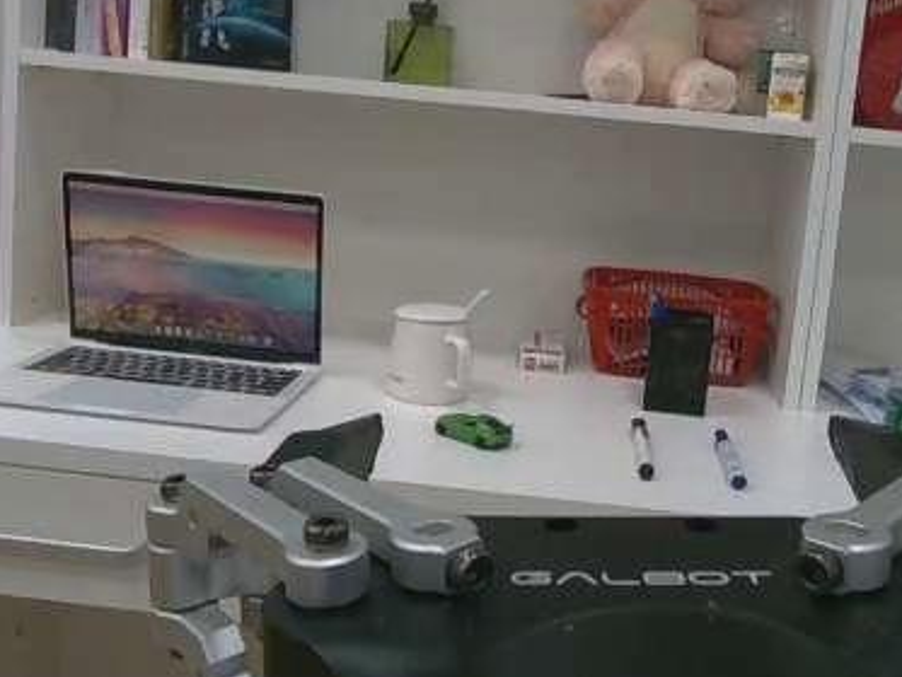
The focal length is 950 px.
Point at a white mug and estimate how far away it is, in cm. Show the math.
Location: (429, 354)
Endpoints: (427, 404), (441, 305)
Size in pixels = √((441 − 427)² + (404 − 305)²) = 100 px
Actual size ≈ 10.7 cm
Depth = focal length × actual size ÷ size in pixels = 950 × 10.7 ÷ 100 = 101.7 cm
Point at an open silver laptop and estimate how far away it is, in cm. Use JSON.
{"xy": [184, 296], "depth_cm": 107.9}
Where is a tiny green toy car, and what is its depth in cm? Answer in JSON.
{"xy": [475, 429], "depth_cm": 91.6}
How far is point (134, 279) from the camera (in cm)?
107.8
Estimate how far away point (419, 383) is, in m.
1.02
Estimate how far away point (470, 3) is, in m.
1.34
